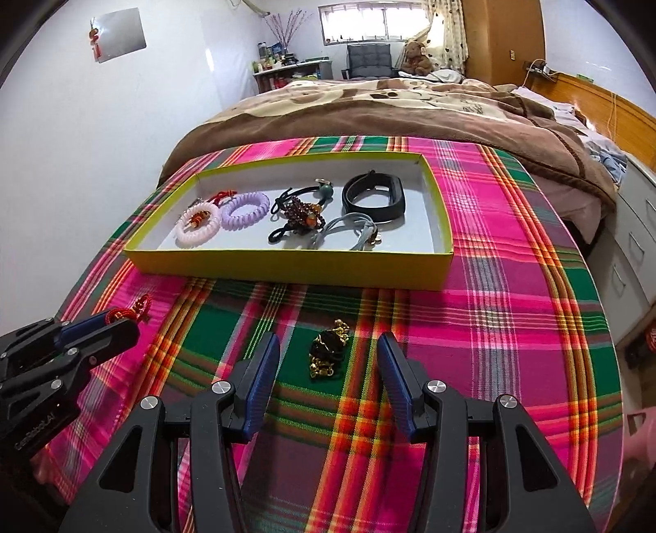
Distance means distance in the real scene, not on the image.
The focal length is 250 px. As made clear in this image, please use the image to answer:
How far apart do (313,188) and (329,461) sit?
0.773 ft

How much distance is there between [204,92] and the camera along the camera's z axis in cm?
146.1

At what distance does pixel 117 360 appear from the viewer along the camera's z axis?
0.146m

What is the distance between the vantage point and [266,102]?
85.9 centimetres

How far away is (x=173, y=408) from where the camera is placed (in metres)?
0.068

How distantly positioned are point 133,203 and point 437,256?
166.4cm

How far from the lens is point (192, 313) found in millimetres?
169

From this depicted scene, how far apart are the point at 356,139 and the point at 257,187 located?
183 millimetres

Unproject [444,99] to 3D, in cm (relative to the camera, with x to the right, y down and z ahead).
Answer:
(49.8, -74.0, 78.6)

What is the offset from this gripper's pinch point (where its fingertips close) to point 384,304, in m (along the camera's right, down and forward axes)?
(0.035, -0.018, 0.024)

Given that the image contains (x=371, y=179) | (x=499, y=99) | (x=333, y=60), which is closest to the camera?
(x=371, y=179)

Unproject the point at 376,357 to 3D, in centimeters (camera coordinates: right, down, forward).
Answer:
(2.8, 4.5, 13.1)

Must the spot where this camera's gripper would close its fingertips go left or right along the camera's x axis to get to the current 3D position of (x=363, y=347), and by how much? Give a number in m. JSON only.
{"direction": "right", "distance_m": 0.020}

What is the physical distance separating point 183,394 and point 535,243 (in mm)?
296

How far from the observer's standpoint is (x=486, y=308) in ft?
0.453

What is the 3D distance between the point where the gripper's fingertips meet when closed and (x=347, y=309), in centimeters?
3.2

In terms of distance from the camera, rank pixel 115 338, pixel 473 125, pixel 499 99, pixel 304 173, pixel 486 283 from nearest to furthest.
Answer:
1. pixel 115 338
2. pixel 486 283
3. pixel 304 173
4. pixel 473 125
5. pixel 499 99

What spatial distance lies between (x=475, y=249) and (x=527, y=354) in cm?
9.2

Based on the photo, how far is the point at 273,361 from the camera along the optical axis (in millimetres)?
109

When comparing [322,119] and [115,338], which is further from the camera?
[322,119]

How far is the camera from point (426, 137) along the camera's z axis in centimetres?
55.8

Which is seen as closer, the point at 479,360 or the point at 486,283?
the point at 479,360

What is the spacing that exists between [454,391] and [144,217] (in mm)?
409

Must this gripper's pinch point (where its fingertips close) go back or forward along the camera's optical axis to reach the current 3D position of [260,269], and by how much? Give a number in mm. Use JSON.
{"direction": "forward", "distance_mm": 37}

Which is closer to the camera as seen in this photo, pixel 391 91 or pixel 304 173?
pixel 304 173

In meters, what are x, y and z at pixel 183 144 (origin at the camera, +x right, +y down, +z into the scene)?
(-0.530, -0.485, 0.734)

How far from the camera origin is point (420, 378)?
83 millimetres
